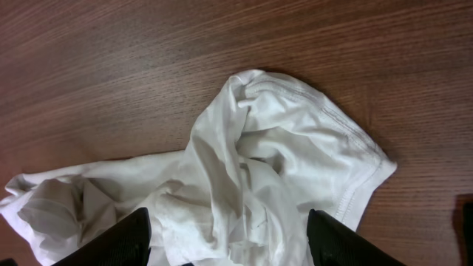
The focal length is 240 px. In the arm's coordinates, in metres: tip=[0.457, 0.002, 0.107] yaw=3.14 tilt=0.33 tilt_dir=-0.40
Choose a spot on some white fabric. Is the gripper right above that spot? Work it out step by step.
White fabric: pixel (278, 159)
Where the gripper would land: (273, 140)
Gap right in the image: about 0.004 m
Gap up in the image: about -0.019 m
Image right, in the arm's axes = (cos(yaw), sin(yaw)) = (cos(3.14), sin(3.14)) = (-1.000, 0.002)
Image up, in the arm's axes = (-sin(yaw), cos(yaw)) = (-0.002, -1.000)
Move = gap right * image right + gap up * image up = 0.004 * (-1.000, 0.002) + (-0.019) * (-0.002, -1.000) = (-0.004, 0.019) m
Target = tip + move = (0.457, 0.002) + (-0.004, 0.019) = (0.453, 0.021) m
Distance to move = sqrt((-0.004)^2 + 0.019^2) = 0.019 m
Lined up (within 0.02 m)? 0.019 < 0.02, so yes
